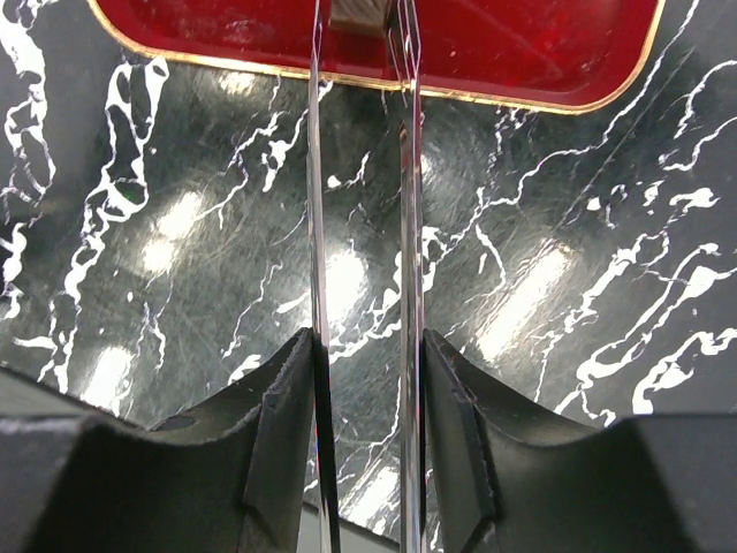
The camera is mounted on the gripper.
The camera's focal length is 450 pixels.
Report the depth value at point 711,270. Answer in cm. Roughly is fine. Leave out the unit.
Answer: 25
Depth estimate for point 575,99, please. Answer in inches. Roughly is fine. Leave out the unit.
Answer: 8
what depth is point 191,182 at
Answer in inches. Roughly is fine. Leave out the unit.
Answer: 9
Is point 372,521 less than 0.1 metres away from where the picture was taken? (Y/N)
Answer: N.
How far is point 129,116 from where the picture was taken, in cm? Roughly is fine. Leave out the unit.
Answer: 22
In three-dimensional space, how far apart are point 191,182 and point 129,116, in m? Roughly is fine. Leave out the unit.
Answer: 0.04
